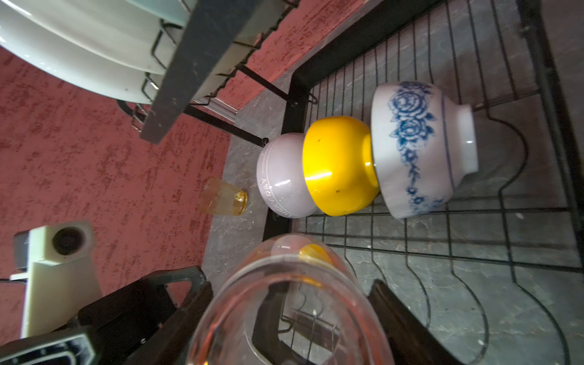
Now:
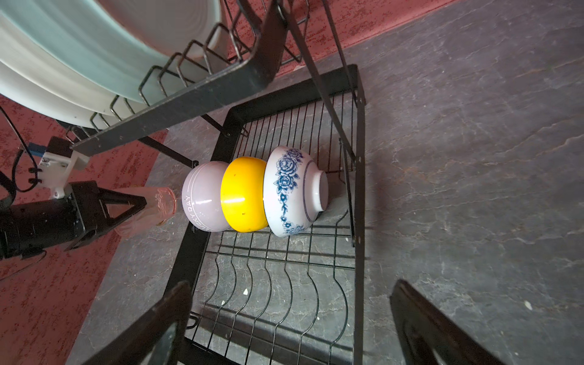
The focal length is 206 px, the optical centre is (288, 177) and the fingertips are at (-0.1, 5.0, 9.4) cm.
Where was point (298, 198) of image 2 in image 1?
[437, 153]
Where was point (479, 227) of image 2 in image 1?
out of view
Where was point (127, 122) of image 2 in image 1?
[172, 65]
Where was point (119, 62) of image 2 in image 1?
out of view
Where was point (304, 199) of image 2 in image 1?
[448, 153]
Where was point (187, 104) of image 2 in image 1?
out of view
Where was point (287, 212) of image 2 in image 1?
[418, 178]
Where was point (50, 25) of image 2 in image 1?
out of view
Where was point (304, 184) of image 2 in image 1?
[445, 128]
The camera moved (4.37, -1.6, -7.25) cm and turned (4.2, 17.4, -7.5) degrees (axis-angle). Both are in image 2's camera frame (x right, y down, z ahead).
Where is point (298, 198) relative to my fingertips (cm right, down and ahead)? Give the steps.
Same point in image 1: (437, 153)
Lens distortion: small
Corrected for the turn = (437, 153) rotated by (-4.2, -17.4, 7.5) degrees = (357, 184)
Shift in x = 357 − 298 = 59 px
Pixels from centre = 357 − 288 = 69 px
Depth = (focal length × move right − pixels from centre × move ahead) / shift = (206 × 4.37 − 69 × (-7.25)) / 59 = (900.22 − (-500.25)) / 59 = 1400.47 / 59 = 23.7 cm
Right of the camera = (x − centre x) × depth / focal length = (298 − 288) × 23.7 / 206 = 1.2 cm
Down from the camera = (y − centre y) × depth / focal length = (198 − 177) × 23.7 / 206 = 2.4 cm
From the fingertips = (right, down, depth) − fingertips = (1.2, 2.4, 23.7) − (-0.1, 5.0, 9.4) = (1.3, -2.6, 14.3) cm
Would the fingertips close on that exact spot? no
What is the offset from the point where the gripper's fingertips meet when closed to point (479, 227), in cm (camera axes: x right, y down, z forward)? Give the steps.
Same point in image 1: out of view, so can't triangulate
Depth ≈ 22.1 cm
Right of the camera ≈ 20.7 cm
Down from the camera ≈ 5.1 cm
From the fingertips = (right, down, depth) − fingertips = (20.7, 5.1, 22.1) − (-0.1, 5.0, 9.4) = (20.8, 0.1, 12.7) cm
Would the fingertips close on that exact spot? no
